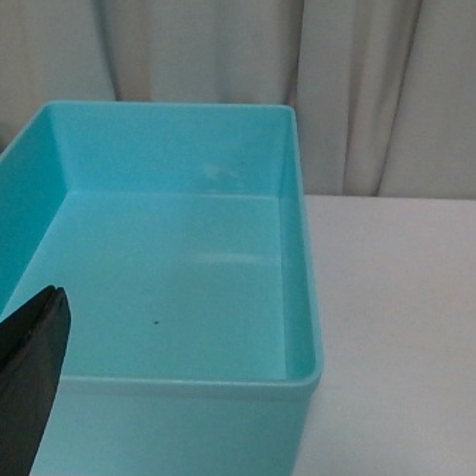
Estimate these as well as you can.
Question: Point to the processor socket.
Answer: I can't see the processor socket here.

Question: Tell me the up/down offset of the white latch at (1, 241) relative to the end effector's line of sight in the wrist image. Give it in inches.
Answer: I can't tell, because I don't see any white latch.

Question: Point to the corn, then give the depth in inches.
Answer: I can't tell, because I don't see any corn.

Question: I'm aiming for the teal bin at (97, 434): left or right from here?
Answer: Easy: left.

